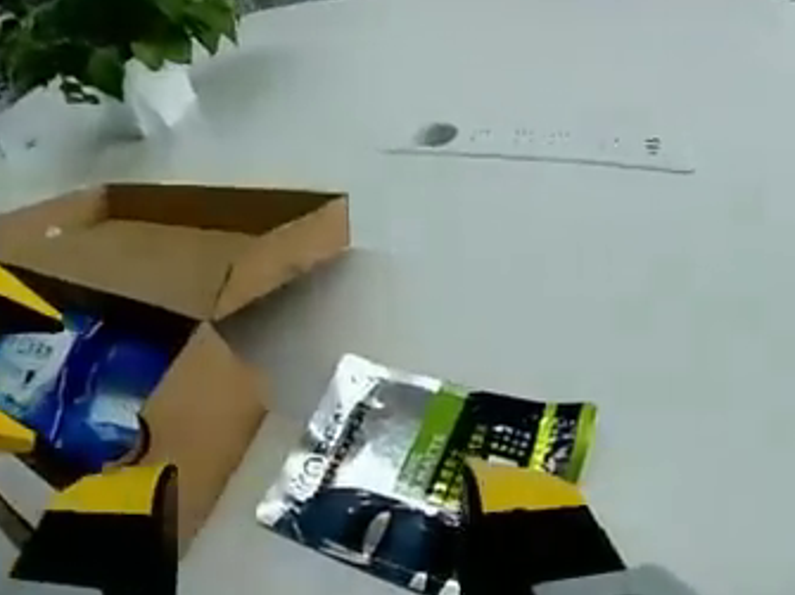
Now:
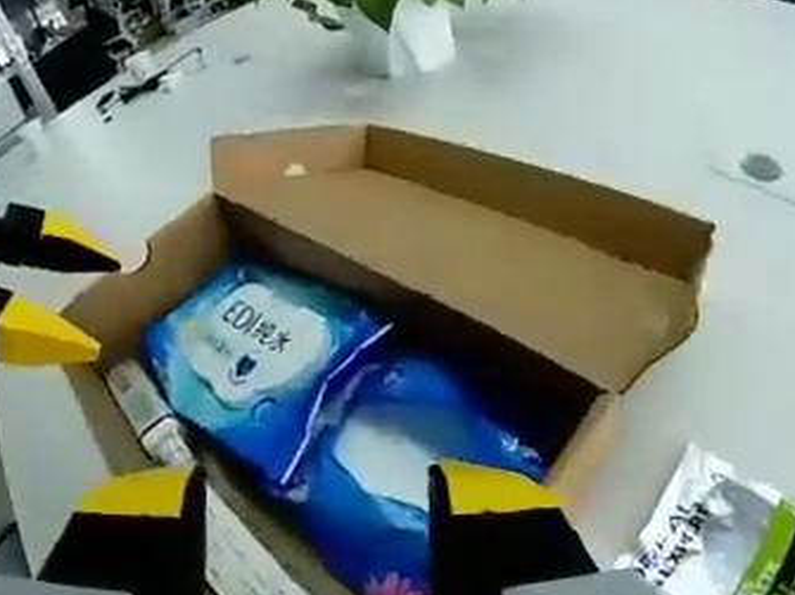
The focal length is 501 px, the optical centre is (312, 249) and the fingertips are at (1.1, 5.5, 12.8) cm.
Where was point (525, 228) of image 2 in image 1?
[216, 235]
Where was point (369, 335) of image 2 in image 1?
[89, 330]
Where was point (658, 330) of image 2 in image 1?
[268, 273]
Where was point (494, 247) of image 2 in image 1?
[192, 255]
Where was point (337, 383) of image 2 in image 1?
[78, 367]
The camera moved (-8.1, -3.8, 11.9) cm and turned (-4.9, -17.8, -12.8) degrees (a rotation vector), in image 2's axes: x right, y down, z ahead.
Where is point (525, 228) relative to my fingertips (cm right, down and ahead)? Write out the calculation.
Same point in image 1: (216, 235)
Lens distortion: too large to triangulate
Estimated depth ≈ 30.9 cm
Right of the camera ≈ 14.1 cm
Down from the camera ≈ -1.4 cm
Offset = (right, down, depth) − fingertips = (14.1, -1.4, 30.9) − (1.1, 5.5, 12.8) = (13.0, -6.9, 18.1) cm
Is that point where the fingertips would close? no
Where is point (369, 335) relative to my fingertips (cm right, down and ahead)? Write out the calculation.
Same point in image 1: (89, 330)
Lens distortion: too large to triangulate
Estimated depth ≈ 23.8 cm
Right of the camera = (x − centre x) × depth ÷ focal length = (369 − 312) × 23.8 ÷ 501 = 2.7 cm
Down from the camera = (y − centre y) × depth ÷ focal length = (335 − 249) × 23.8 ÷ 501 = 4.1 cm
Offset = (right, down, depth) − fingertips = (2.7, 4.1, 23.8) − (1.1, 5.5, 12.8) = (1.6, -1.4, 11.0) cm
Is that point where the fingertips would close? no
